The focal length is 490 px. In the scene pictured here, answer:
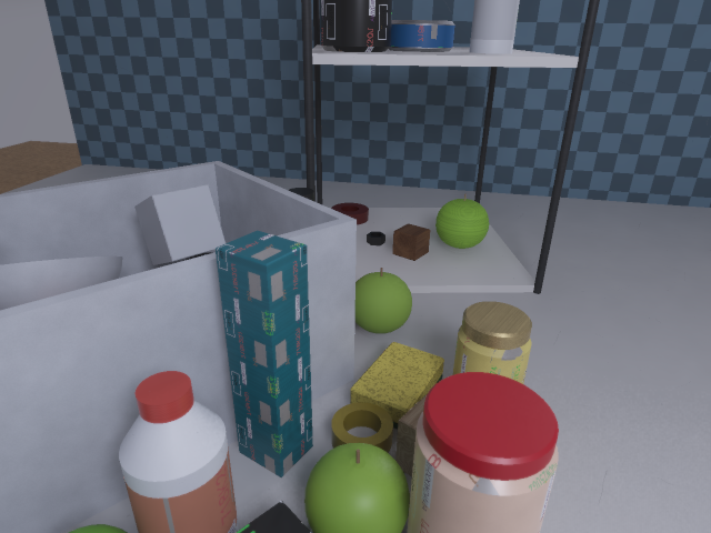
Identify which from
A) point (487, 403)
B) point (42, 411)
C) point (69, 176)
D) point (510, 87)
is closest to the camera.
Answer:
point (487, 403)

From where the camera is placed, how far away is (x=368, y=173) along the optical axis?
3.651ft

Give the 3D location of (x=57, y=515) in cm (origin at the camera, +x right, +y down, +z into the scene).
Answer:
(-20.2, 16.9, 33.4)

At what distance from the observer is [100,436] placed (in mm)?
335

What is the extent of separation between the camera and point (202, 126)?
1.142 m

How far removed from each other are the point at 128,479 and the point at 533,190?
3.192ft

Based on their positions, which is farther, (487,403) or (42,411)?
(42,411)

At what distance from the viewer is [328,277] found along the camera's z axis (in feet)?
1.387

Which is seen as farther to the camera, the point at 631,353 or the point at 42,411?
the point at 631,353

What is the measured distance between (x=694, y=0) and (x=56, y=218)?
1.055 m

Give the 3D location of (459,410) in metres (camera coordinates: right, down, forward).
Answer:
(0.057, 0.079, 0.273)

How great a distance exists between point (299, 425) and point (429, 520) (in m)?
0.139

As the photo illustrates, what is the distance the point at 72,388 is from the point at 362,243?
20.43 inches

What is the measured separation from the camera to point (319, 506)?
30.6cm

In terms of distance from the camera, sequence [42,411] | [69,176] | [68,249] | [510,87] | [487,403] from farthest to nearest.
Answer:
[69,176] > [510,87] > [68,249] > [42,411] > [487,403]

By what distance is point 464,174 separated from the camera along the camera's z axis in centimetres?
107.2

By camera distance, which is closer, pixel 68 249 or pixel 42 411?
pixel 42 411

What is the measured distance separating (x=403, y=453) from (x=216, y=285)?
0.631 feet

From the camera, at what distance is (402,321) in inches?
21.59

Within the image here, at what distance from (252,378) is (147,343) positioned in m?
0.076

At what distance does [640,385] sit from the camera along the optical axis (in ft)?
1.614

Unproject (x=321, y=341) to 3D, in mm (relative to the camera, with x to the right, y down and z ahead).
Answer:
(-31, 68, 445)

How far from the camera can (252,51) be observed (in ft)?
3.442
